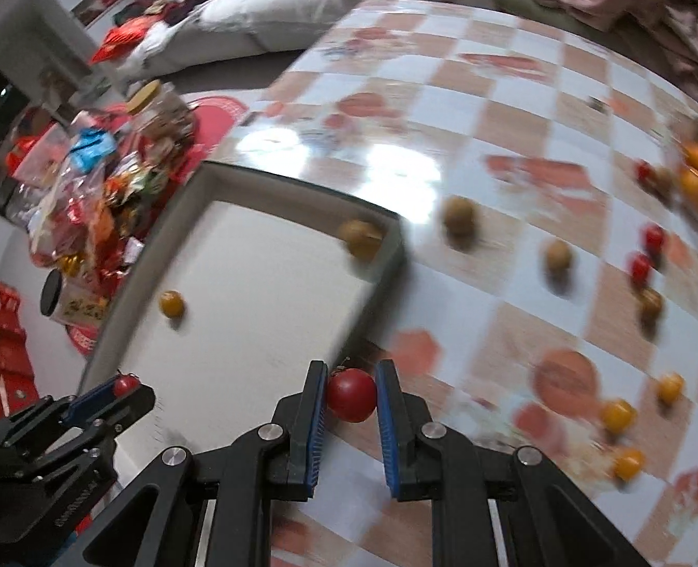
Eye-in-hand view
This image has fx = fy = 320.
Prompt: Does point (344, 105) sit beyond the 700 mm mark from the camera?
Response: No.

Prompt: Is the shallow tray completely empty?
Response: No, it has small round items in it.

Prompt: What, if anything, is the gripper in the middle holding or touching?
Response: It is holding a small round red object between its fingers.

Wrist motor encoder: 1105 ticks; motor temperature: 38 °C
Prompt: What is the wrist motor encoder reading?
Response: 1105 ticks

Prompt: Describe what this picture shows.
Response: A black gripper is working over a shiny checkered surface with small round red, yellow and brown items scattered on it, next to a shallow tray and a pile of colourful packages and jars.

